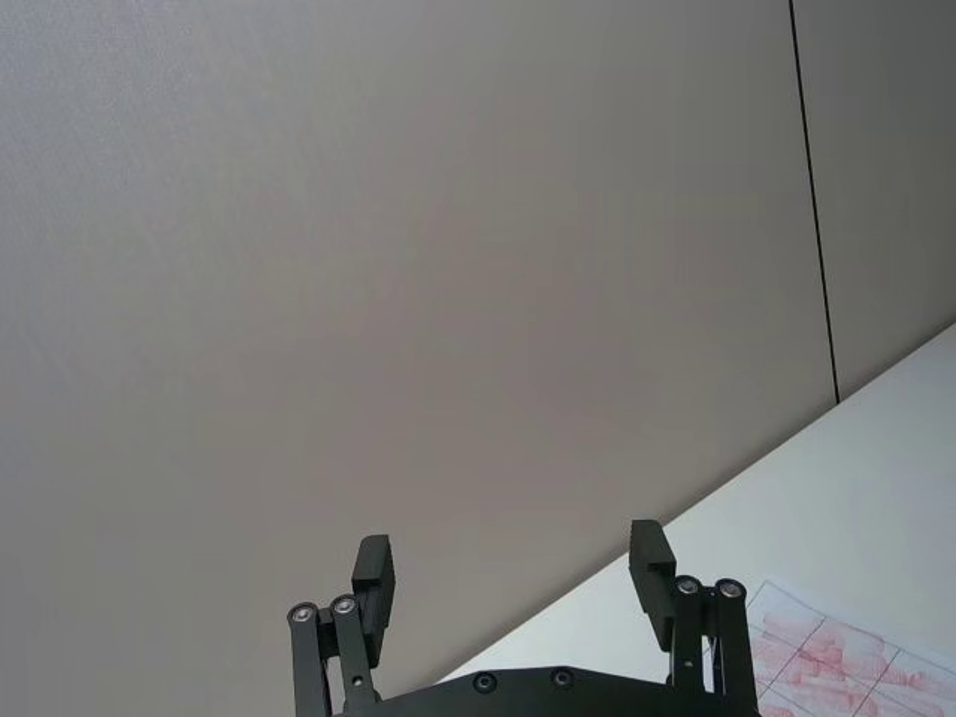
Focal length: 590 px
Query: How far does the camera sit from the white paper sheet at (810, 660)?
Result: About 0.319 m.
